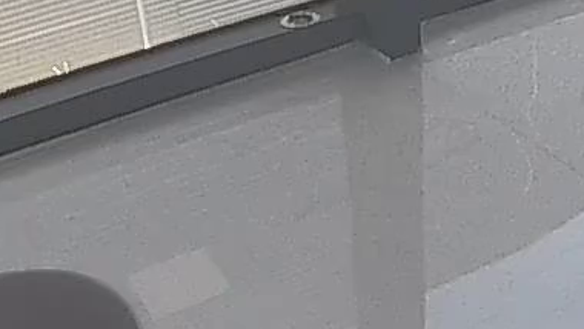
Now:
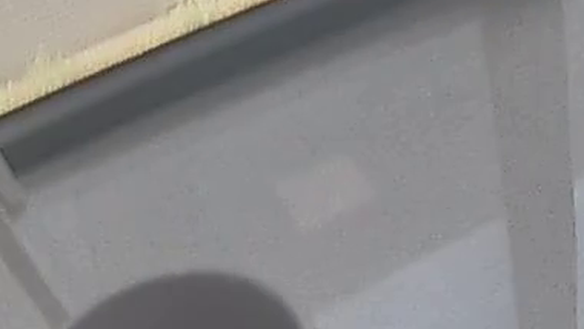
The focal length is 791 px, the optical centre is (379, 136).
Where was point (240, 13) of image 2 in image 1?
[105, 63]
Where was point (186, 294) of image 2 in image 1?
[25, 286]
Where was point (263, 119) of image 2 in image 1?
[121, 168]
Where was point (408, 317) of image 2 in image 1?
out of view
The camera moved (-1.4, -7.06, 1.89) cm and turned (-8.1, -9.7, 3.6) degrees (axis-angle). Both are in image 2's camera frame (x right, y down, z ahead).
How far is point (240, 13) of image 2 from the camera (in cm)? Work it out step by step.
In image 1: (105, 63)
Lens distortion: too large to triangulate
Estimated depth: about 123.6 cm
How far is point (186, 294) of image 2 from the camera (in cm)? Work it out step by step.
In image 1: (25, 286)
Lens distortion: too large to triangulate
Estimated depth: about 57.2 cm
